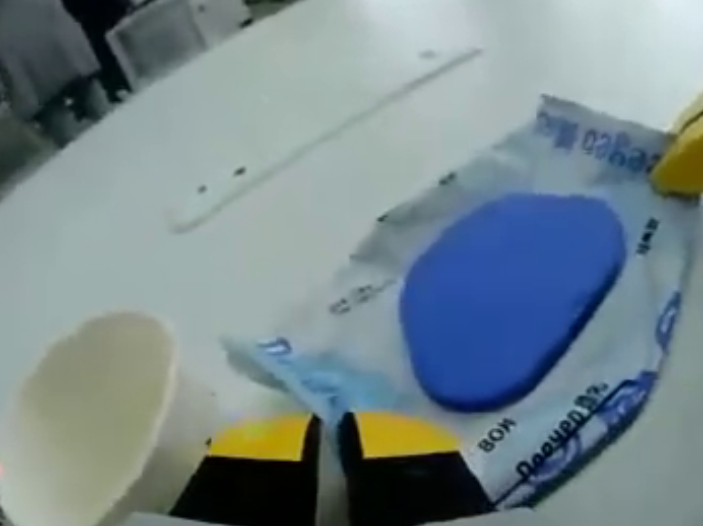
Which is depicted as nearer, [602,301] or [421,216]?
[602,301]

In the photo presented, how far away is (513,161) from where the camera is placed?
0.204 meters

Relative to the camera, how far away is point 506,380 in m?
0.133

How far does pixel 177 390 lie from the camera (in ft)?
0.302

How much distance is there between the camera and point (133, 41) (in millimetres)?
1544

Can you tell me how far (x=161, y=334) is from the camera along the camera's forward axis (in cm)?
10.2

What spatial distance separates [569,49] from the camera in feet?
0.937

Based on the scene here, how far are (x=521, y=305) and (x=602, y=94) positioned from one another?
0.182 m

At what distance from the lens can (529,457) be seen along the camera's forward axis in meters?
0.114

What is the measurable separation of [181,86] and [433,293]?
2.023 feet

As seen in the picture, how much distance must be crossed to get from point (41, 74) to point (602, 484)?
199.5 centimetres

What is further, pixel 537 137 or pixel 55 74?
pixel 55 74

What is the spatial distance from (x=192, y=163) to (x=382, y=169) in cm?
20.4

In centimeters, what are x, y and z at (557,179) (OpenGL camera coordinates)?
(9.9, 3.8, -18.7)

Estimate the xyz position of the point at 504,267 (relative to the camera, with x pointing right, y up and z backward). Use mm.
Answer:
(60, -2, -161)

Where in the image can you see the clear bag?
(500,301)

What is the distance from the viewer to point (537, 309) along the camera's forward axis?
14.5cm

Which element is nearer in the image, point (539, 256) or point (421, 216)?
point (539, 256)
